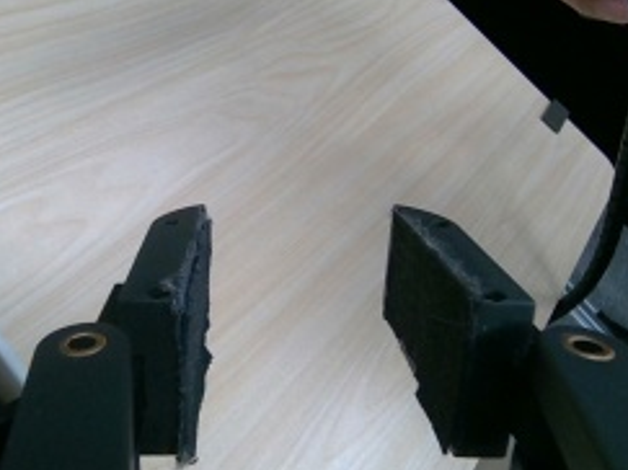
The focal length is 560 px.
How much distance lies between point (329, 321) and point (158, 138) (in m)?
0.144

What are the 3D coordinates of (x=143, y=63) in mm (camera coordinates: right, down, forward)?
(-107, -108, 338)

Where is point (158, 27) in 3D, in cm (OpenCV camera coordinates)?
(-10.3, -13.8, 35.7)

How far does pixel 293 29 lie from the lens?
0.426m

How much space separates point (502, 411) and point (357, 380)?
0.779 ft

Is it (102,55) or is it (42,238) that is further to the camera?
(102,55)

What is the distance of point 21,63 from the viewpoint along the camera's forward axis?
294 millimetres

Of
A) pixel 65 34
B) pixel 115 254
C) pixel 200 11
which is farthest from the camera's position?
pixel 200 11

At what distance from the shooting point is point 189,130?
1.086 ft

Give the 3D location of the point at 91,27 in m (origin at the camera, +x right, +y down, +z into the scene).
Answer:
(-0.138, -0.129, 0.330)

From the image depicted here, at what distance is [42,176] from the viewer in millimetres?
271

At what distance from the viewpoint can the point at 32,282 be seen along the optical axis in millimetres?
246

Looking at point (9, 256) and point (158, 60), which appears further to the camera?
point (158, 60)

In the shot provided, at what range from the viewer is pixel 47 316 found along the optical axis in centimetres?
24.3

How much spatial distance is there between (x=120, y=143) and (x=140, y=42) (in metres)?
0.082

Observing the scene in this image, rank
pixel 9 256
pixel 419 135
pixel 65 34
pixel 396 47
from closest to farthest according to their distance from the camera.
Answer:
1. pixel 9 256
2. pixel 65 34
3. pixel 419 135
4. pixel 396 47

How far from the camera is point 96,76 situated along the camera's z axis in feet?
1.035

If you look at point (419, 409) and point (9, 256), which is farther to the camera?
point (419, 409)

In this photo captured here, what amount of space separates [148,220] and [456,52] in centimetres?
35.6

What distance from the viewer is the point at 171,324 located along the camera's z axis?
0.072m

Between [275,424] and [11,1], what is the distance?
283 mm

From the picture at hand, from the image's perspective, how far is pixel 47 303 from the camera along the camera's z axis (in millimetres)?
245

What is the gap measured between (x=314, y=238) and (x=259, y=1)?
7.98 inches
